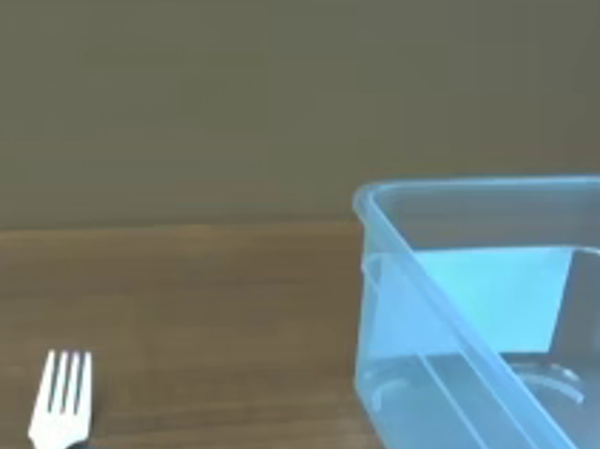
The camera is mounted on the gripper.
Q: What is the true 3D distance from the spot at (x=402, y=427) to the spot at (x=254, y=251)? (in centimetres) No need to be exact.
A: 22 centimetres
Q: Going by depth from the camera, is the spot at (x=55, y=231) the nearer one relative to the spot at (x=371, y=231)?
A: no
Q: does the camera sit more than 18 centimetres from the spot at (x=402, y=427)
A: yes
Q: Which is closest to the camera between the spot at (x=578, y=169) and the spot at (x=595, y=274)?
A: the spot at (x=595, y=274)
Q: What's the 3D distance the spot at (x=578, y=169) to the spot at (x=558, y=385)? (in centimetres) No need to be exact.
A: 25 centimetres
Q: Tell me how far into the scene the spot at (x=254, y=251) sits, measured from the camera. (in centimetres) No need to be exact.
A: 59 centimetres
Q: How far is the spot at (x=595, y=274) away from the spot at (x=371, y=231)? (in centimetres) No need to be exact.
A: 12 centimetres
